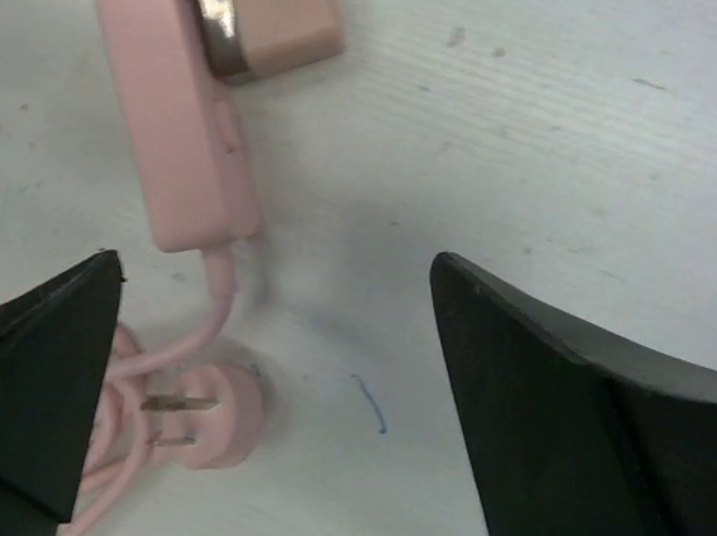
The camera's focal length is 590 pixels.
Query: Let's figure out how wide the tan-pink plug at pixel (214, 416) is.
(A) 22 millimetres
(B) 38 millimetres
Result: B
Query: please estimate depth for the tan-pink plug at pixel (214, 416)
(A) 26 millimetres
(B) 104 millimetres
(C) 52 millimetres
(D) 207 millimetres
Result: D
